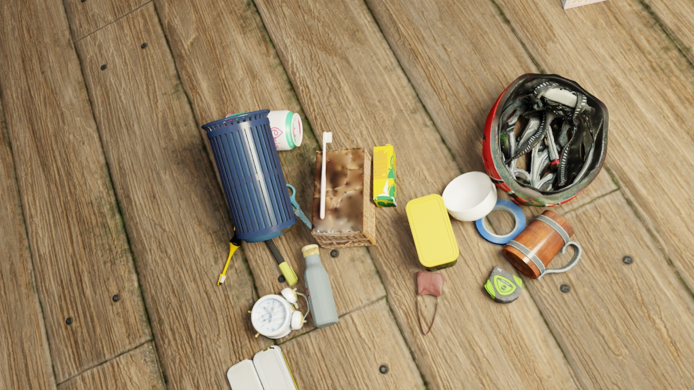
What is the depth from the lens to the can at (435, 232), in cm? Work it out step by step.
Opposite edges: (422, 196), (443, 268)
Real span across the line of sight ≈ 14.4 cm
Apparent span = √((443 − 422)² + (268 − 196)²) = 75 px
Focal length ≈ 500 px
Distance = focal length × real span ÷ apparent span = 500 × 14.4 ÷ 75 = 96.0 cm
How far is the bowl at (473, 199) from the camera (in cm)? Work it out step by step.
Opposite edges: (441, 195), (497, 195)
Real span across the line of sight ≈ 10.9 cm
Apparent span = 497 − 441 = 56 px
Distance = focal length × real span ÷ apparent span = 500 × 10.9 ÷ 56 = 97.3 cm
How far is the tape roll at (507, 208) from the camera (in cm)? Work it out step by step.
Opposite edges: (484, 238), (518, 205)
Real span across the line of sight ≈ 9.4 cm
Apparent span = √((518 − 484)² + (238 − 205)²) = 47 px
Distance = focal length × real span ÷ apparent span = 500 × 9.4 ÷ 47 = 100.0 cm
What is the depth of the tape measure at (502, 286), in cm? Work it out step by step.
Opposite edges: (488, 278), (519, 296)
Real span across the line of sight ≈ 6.7 cm
Apparent span = √((519 − 488)² + (296 − 278)²) = 36 px
Distance = focal length × real span ÷ apparent span = 500 × 6.7 ÷ 36 = 93.1 cm
